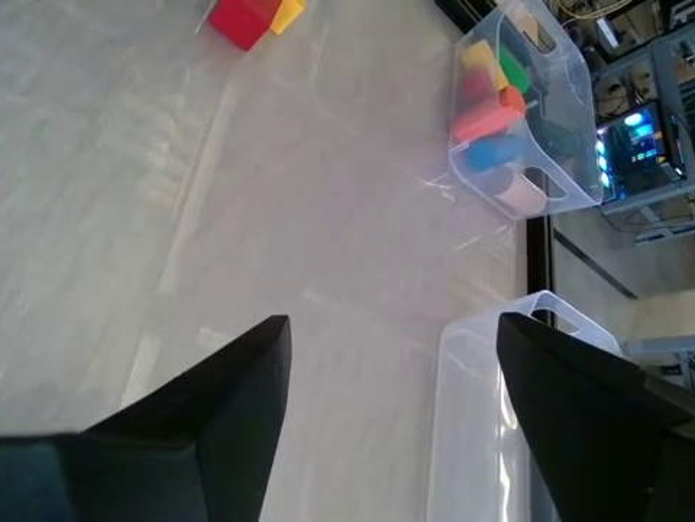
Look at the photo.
gripper move toward the yellow block at 477,55:
Right 0.112 m, up 0.084 m, forward 0.400 m
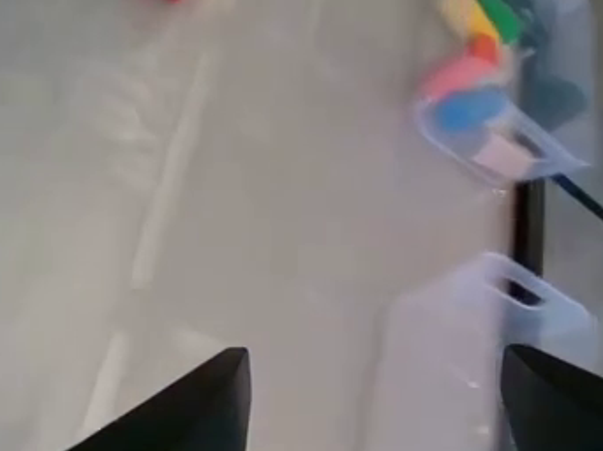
gripper move toward the yellow block at 464,16:
Right 0.104 m, up 0.097 m, forward 0.414 m
